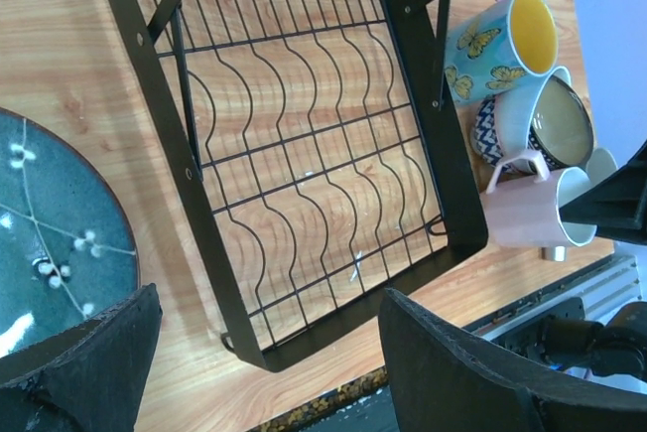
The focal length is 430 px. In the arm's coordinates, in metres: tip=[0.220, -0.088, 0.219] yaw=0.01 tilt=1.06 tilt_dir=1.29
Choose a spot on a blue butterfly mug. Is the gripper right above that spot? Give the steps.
Blue butterfly mug: at (502, 44)
Where the gripper would land: (154, 286)
Offset right in the image ≈ 0.301 m
Offset up in the image ≈ 0.231 m
Image right, in the arm's axes = (cos(yaw), sin(yaw)) = (cos(0.01), sin(0.01)) = (1.000, 0.010)
Image up, in the arm's axes = (-sin(yaw), cos(yaw)) = (-0.010, 1.000)
Move = offset right × image right + offset up × image up = 0.301 × (1.000, 0.010) + 0.231 × (-0.010, 1.000) = (0.299, 0.234) m
Goal = tip + move = (0.220, -0.088) + (0.299, 0.234) = (0.519, 0.146) m
Distance to move = √(0.299² + 0.234²) = 0.380 m
Lined up (within 0.02 m)? 0.380 ≥ 0.02, so no
